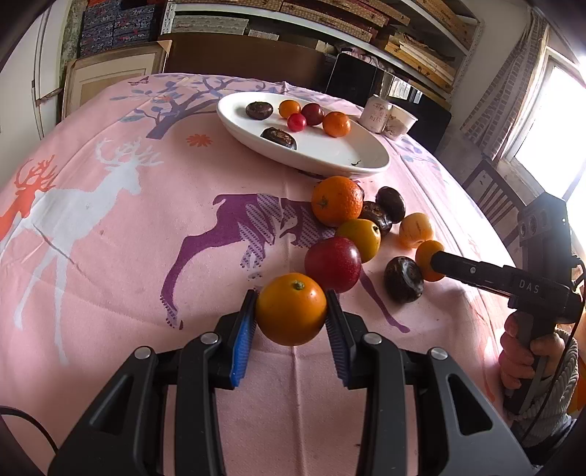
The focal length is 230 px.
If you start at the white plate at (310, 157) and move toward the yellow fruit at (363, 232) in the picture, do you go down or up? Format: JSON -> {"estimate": "down"}
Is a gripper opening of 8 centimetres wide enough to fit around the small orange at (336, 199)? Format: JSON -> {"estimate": true}
